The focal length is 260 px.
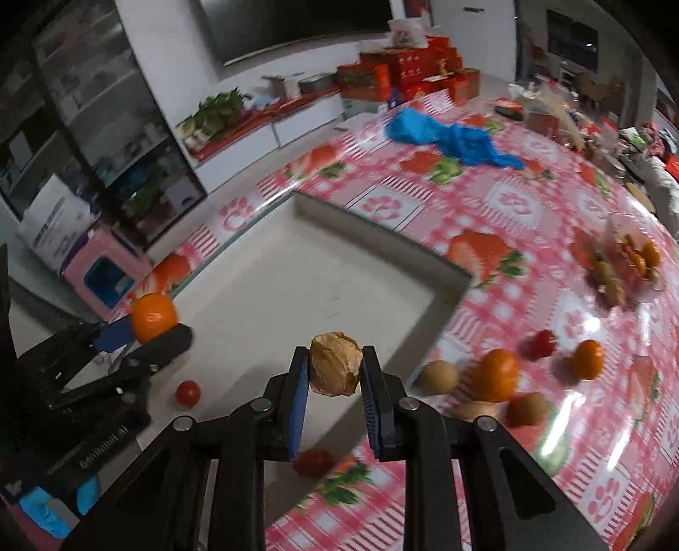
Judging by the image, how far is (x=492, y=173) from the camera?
29.5 centimetres

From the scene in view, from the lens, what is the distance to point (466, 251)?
233 millimetres

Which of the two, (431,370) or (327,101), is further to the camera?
(327,101)

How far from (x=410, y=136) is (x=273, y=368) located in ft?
1.250

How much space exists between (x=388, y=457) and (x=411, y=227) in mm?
239

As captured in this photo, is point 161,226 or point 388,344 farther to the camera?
point 161,226

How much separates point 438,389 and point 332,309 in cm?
10.9

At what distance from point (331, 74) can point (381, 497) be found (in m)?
2.157

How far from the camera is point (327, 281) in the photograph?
9.34 inches

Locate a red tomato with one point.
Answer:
(540, 344)

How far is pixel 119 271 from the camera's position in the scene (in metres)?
0.939

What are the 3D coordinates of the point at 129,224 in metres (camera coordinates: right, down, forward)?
(-1.107, -0.356, 1.073)

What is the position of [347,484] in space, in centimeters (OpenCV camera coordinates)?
(1.0, 13.6, 14.5)

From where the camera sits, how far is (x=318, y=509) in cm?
13.7

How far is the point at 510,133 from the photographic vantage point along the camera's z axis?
358 mm

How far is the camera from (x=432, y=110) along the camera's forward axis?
0.413 metres

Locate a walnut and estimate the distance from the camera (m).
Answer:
(335, 370), 0.100 m

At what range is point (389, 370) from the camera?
185 millimetres

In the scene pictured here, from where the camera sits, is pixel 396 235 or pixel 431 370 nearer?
pixel 431 370

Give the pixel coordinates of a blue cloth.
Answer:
[449,135]
